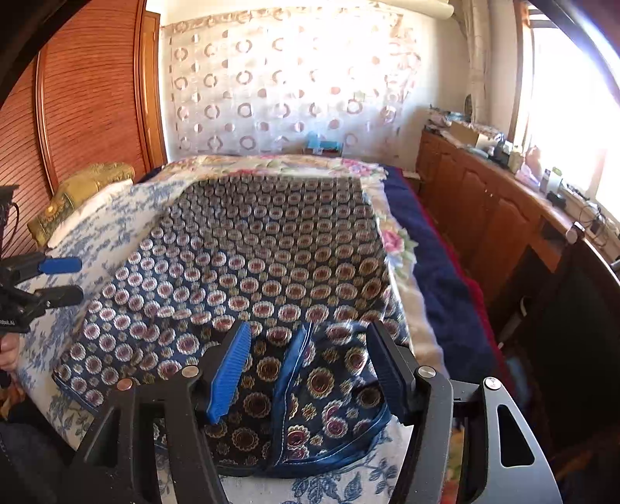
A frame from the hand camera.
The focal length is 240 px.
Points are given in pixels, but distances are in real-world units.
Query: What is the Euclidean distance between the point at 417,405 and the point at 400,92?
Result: It comes to 83.1 inches.
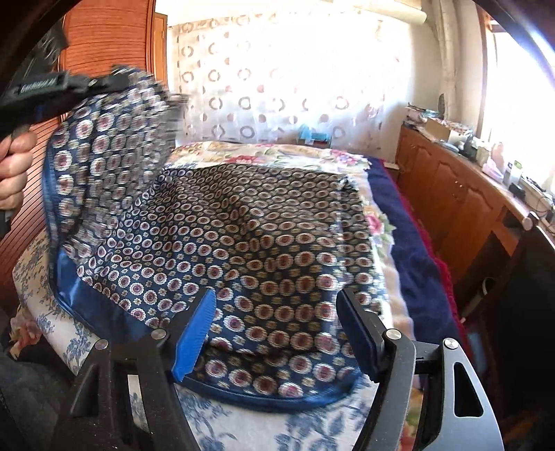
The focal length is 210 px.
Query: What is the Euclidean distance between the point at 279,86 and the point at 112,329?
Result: It comes to 82.6 inches.
